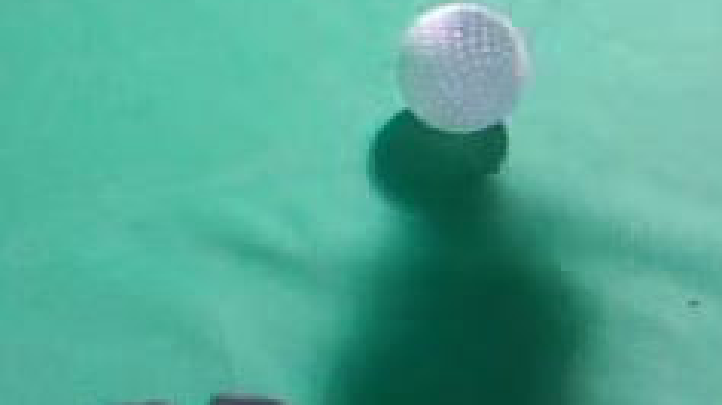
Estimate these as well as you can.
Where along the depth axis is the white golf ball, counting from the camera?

about 0.451 meters

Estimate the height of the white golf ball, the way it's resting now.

about 0.038 meters

